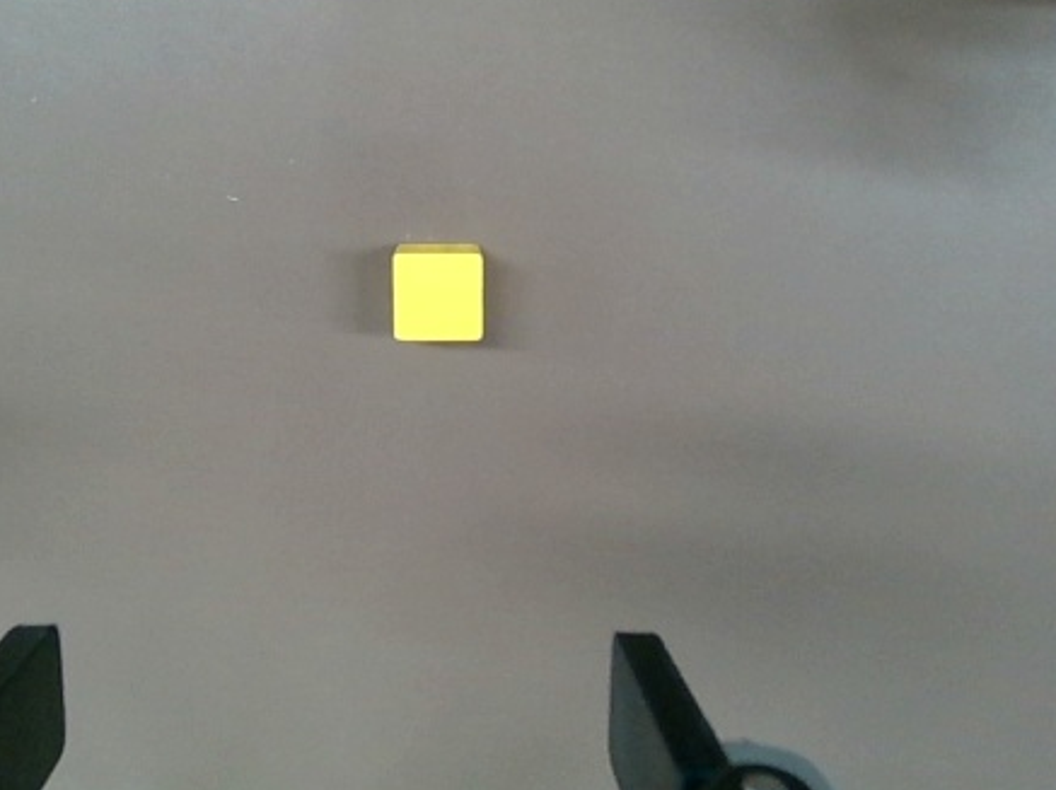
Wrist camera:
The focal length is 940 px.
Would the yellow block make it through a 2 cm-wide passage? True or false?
False.
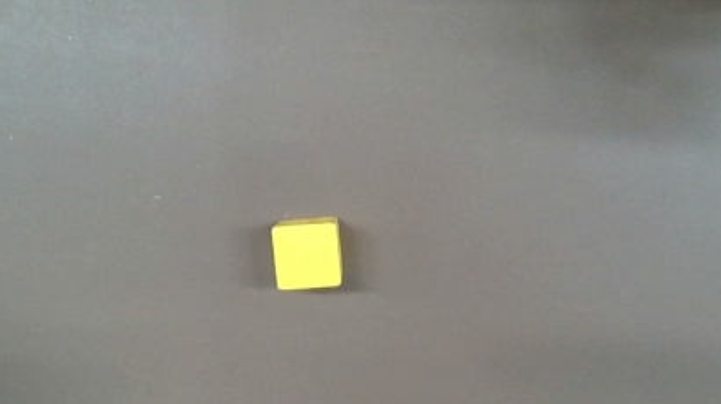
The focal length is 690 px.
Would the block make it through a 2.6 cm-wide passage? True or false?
False.
